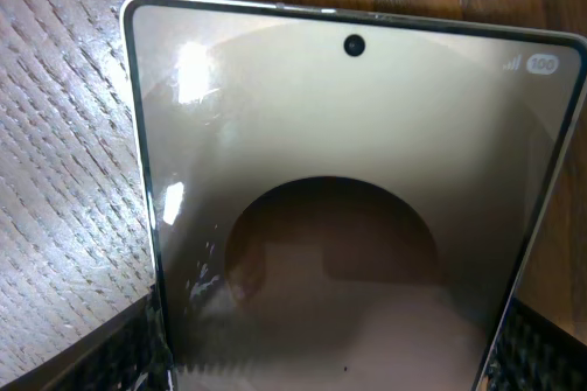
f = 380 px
How far are the pincers' tips from the phone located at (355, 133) (cm)? No need to be exact. Tell me briefly.

5 cm away.

